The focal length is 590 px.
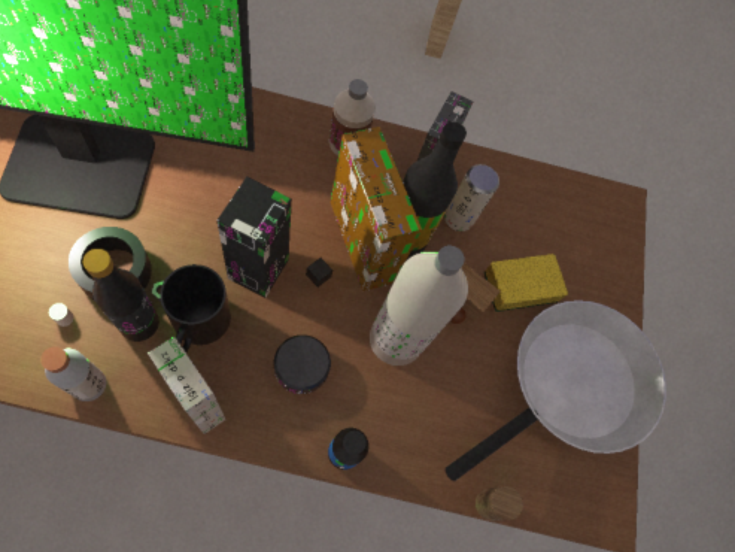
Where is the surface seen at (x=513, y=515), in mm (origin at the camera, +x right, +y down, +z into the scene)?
(197, 323, 788)

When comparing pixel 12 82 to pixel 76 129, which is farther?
pixel 76 129

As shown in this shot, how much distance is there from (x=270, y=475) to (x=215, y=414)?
3.272 feet

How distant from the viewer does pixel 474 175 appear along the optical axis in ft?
3.007

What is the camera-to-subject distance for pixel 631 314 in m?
1.016

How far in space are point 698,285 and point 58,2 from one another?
85.63 inches

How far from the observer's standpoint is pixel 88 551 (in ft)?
5.044

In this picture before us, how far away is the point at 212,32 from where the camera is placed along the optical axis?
0.668m

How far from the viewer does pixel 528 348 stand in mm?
956

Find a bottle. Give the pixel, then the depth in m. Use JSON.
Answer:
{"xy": [434, 182], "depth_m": 0.798}

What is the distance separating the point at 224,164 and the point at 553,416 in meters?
0.685

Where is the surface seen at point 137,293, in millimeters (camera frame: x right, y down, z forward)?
(-301, 22, 758)

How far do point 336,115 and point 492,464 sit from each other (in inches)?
23.81

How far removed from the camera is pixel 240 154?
1.025 m

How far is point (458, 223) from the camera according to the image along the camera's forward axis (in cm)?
100.1

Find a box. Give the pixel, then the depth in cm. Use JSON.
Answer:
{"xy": [187, 384], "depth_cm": 67.2}

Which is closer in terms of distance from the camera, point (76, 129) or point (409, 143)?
point (76, 129)

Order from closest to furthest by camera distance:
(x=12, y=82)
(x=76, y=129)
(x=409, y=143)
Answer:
1. (x=12, y=82)
2. (x=76, y=129)
3. (x=409, y=143)

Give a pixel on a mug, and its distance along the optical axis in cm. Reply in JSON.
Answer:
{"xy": [196, 303], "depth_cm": 90.5}

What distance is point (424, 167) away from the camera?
797mm
